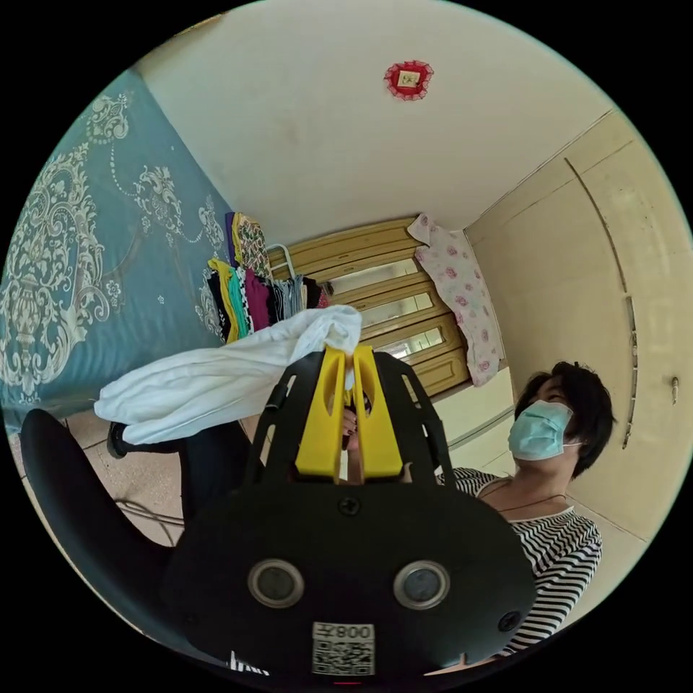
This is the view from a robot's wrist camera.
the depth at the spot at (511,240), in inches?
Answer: approximately 87 inches
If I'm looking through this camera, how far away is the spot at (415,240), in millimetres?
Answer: approximately 2593 millimetres
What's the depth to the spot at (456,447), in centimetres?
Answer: approximately 254 centimetres
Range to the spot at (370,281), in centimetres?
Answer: approximately 258 centimetres
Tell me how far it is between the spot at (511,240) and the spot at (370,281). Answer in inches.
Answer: approximately 93 inches
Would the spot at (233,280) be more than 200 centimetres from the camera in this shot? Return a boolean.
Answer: false
